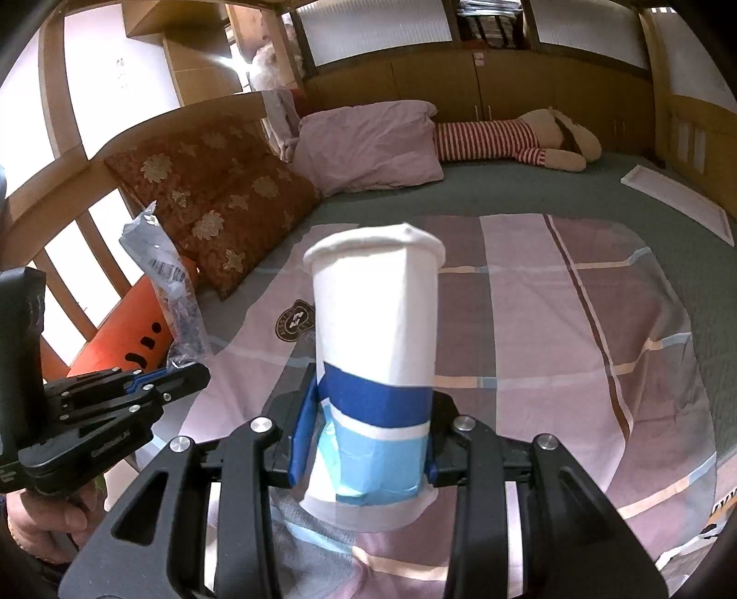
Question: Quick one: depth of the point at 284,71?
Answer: 101.6cm.

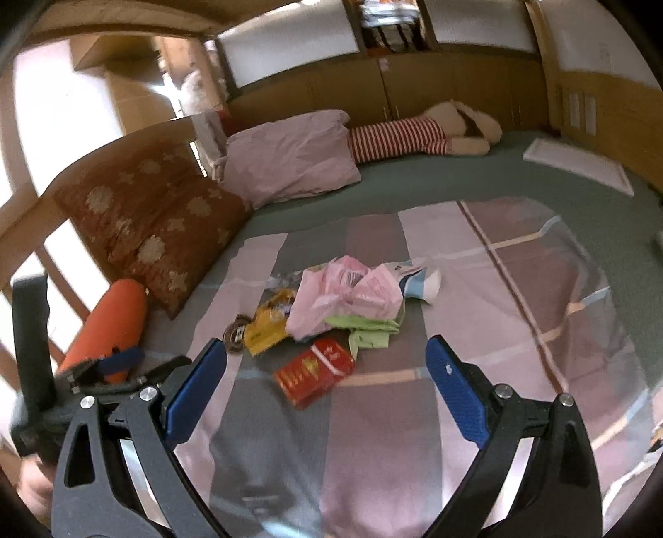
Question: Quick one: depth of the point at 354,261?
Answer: 30.6cm.

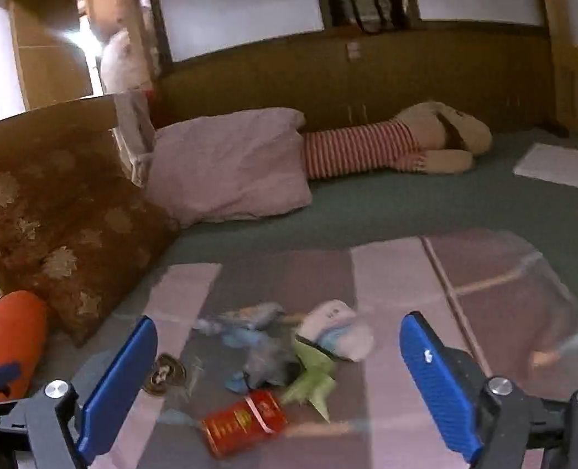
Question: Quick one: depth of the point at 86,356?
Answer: 49.9cm.

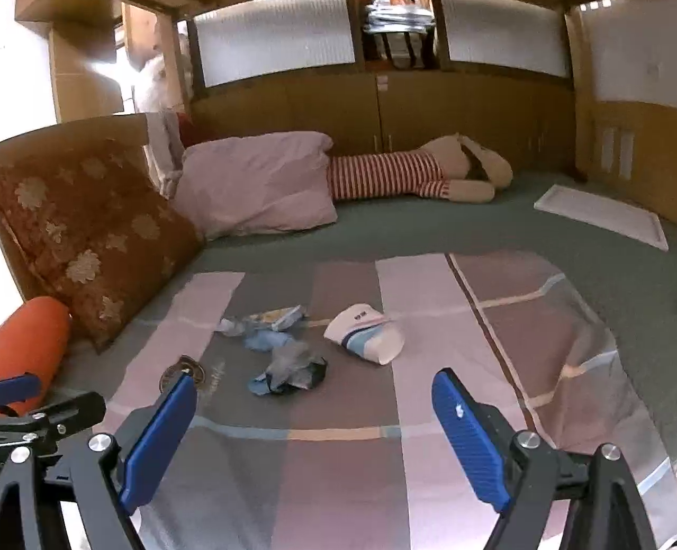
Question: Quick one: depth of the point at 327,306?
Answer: 54.0cm.

